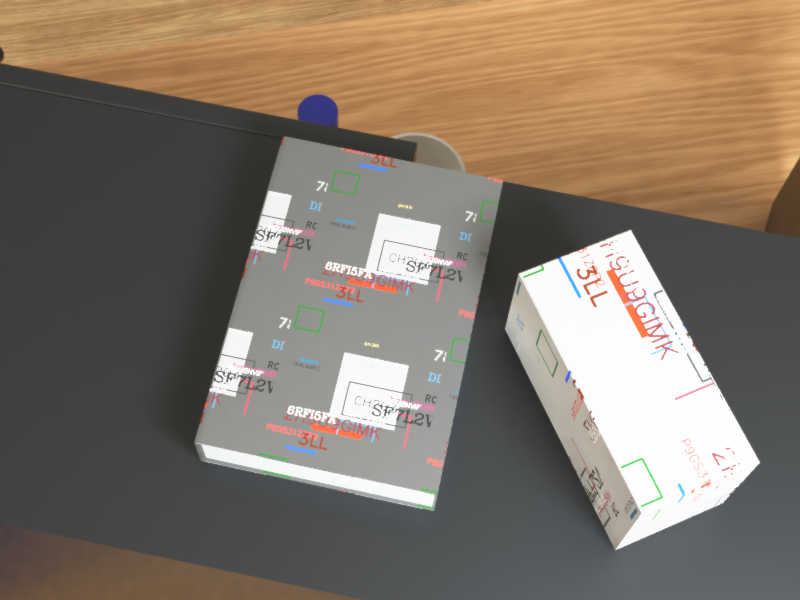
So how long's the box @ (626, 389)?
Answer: 147 mm
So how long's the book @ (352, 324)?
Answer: 183 mm
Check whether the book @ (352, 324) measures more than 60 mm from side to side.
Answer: Yes
